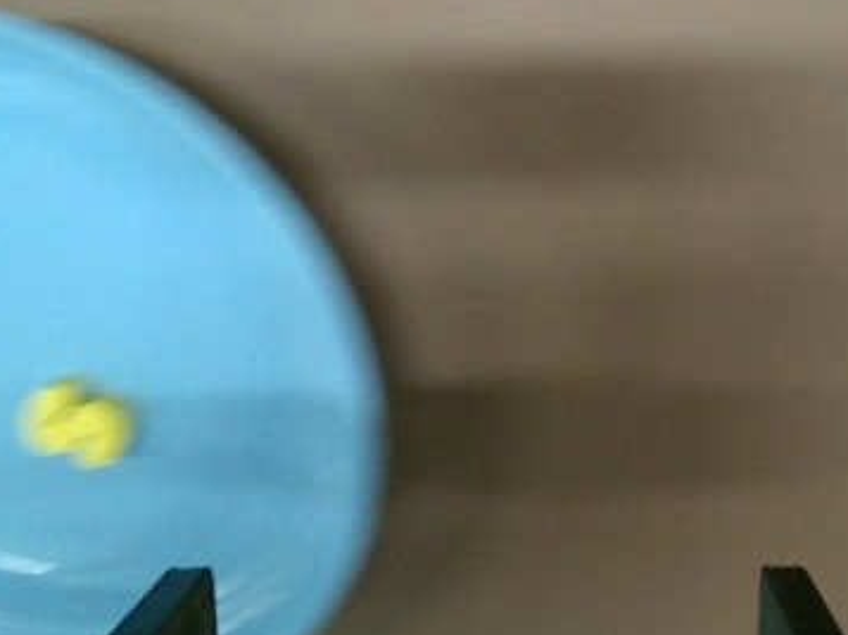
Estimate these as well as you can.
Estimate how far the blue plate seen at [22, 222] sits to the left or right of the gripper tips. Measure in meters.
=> left 0.12 m
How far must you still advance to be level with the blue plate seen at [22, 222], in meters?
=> 0.07 m
